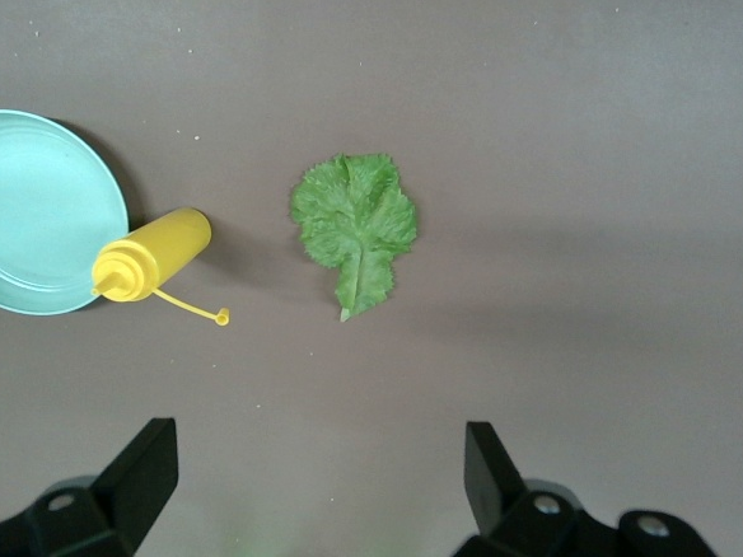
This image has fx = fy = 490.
Should a gripper that must stay clear of the crinkly green lettuce leaf avoid moving right from the yellow squeeze bottle seen at x=132, y=265, as seen by the camera?
A. no
B. yes
B
If the column index for the crinkly green lettuce leaf were accidentally copied from the yellow squeeze bottle seen at x=132, y=265, would it be too large or too small, with columns numbered left to right?
A. too small
B. too large
A
With 12 o'clock as straight ahead, which is closer to the direction of the mint green plate seen at x=37, y=206 for a viewer in front of the camera looking back at it: 3 o'clock or 9 o'clock?
A. 9 o'clock
B. 3 o'clock
B
